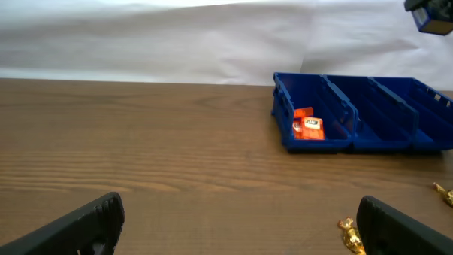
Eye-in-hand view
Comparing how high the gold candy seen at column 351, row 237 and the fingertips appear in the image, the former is lower.
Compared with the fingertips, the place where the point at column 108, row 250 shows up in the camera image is lower.
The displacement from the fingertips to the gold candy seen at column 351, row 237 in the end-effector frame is 12 centimeters right, 16 centimeters down and 12 centimeters forward.
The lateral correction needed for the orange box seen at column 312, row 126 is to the right.
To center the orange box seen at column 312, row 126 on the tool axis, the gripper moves 11 centimeters right and 12 centimeters down.
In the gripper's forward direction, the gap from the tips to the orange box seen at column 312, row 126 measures 30 centimeters.
